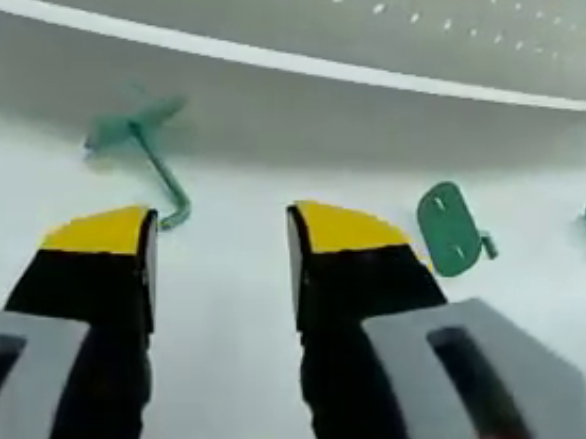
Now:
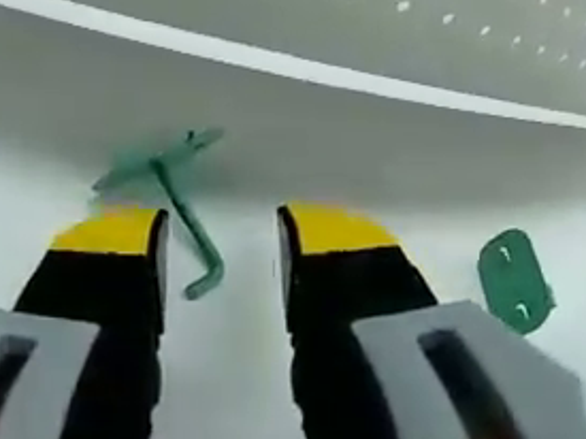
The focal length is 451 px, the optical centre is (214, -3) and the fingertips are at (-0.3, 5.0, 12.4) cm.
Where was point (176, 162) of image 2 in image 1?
[152, 124]
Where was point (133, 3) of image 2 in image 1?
[113, 5]
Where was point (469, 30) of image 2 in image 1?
[433, 25]
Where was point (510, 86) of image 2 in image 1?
[471, 72]
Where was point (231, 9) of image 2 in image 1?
[197, 9]
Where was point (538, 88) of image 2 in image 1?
[497, 73]
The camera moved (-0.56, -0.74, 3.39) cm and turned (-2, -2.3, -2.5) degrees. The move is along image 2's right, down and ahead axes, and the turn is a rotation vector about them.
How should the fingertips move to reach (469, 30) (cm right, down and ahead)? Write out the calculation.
Match in image 1: (433, 25)
Lens distortion: too large to triangulate
Depth ≈ 18.8 cm
Right of the camera ≈ 12.0 cm
Down from the camera ≈ 1.6 cm
From the fingertips = (right, down, depth) - fingertips = (12.0, 1.6, 18.8) - (-0.3, 5.0, 12.4) = (12.3, -3.4, 6.4) cm
If I closed now, would that point be between the fingertips? no
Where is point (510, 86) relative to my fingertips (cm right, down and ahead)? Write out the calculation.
Match in image 1: (471, 72)
Lens distortion: too large to triangulate
Depth ≈ 21.2 cm
Right of the camera ≈ 16.8 cm
Down from the camera ≈ 5.1 cm
From the fingertips = (right, down, depth) - fingertips = (16.8, 5.1, 21.2) - (-0.3, 5.0, 12.4) = (17.1, 0.1, 8.8) cm
If I closed now, would that point be between the fingertips? no
